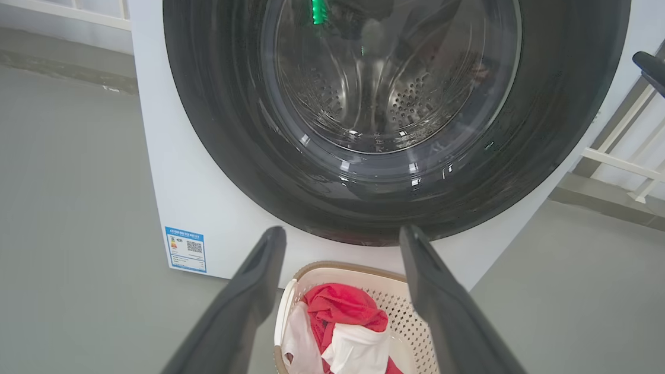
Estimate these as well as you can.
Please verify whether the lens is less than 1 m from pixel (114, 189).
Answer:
Yes.
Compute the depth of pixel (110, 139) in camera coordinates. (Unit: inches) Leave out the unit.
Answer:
31.7
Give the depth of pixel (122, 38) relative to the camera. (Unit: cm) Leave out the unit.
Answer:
108.9
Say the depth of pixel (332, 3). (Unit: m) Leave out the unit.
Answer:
0.336
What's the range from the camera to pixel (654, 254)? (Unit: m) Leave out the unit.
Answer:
1.252
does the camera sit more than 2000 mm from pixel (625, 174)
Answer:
No.
